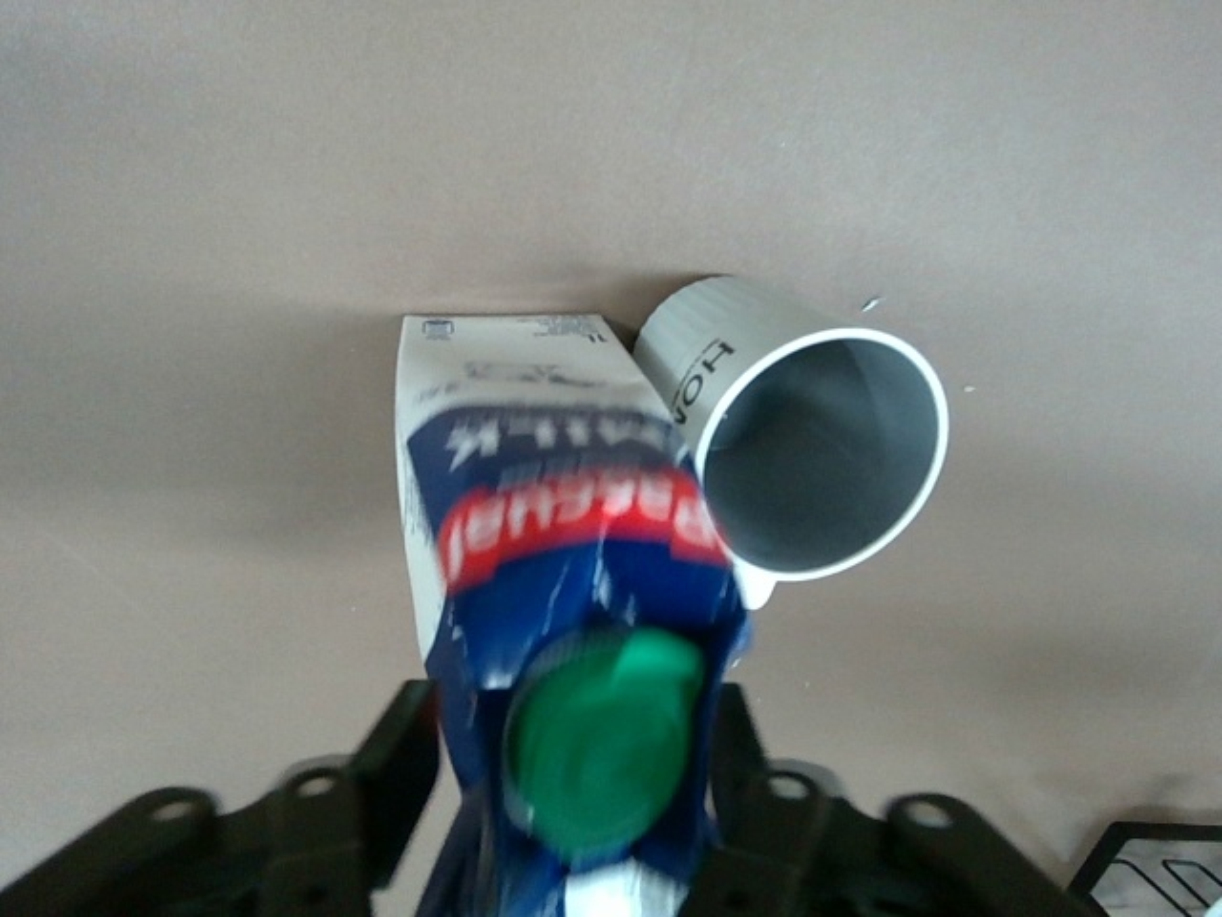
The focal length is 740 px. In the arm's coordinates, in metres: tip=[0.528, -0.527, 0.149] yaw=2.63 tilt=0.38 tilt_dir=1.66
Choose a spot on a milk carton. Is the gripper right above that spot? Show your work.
Milk carton: pixel (545, 554)
Spot straight below the gripper: (570, 746)
Error right in the image ~ -0.004 m
Error up in the image ~ 0.055 m
Image right, in the arm's axes = (cos(yaw), sin(yaw)) = (cos(2.63), sin(2.63)) = (-0.872, 0.490)
Image up, in the arm's axes = (-sin(yaw), cos(yaw)) = (-0.490, -0.872)
Move = error right * image right + error up * image up = -0.004 * (-0.872, 0.490) + 0.055 * (-0.490, -0.872) = (-0.023, -0.050) m
Target = tip + move = (0.528, -0.527) + (-0.023, -0.050) = (0.505, -0.577) m
Length of the move = sqrt((-0.023)**2 + (-0.050)**2) = 0.055 m
Lined up (within 0.02 m)? 0.055 >= 0.02, so no
